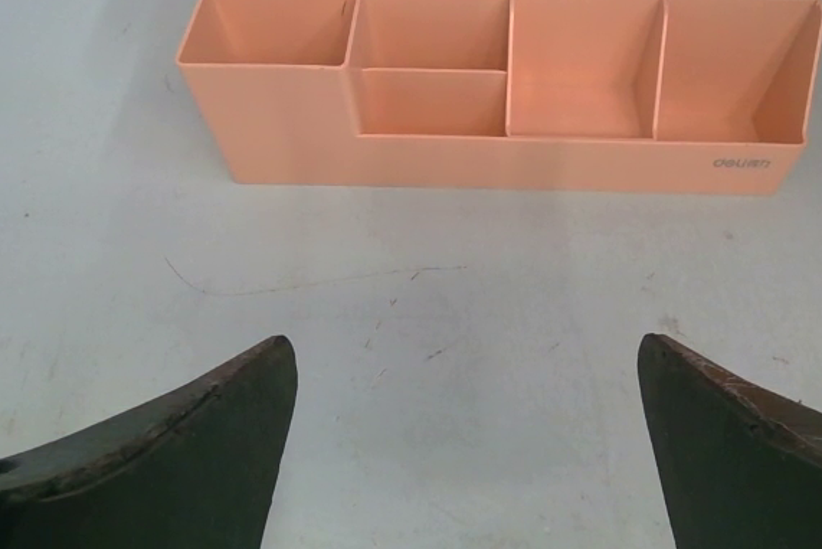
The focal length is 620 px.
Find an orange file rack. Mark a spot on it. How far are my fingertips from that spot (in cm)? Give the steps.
Where the fingertips would meet: at (463, 351), depth ≈ 14.9 cm
Orange file rack: at (504, 160), depth ≈ 34.6 cm
Forward = object depth - fingertip depth = 34.6 - 14.9 = 19.7 cm
Right of the fingertips ≈ 2.1 cm
Down from the fingertips ≈ -8.3 cm
Distance = √(forward² + right² + down²) = √(19.7² + 2.1² + (-8.3)²) = 21.5 cm
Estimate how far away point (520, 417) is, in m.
0.296
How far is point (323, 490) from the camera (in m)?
0.278
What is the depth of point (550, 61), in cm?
34.7
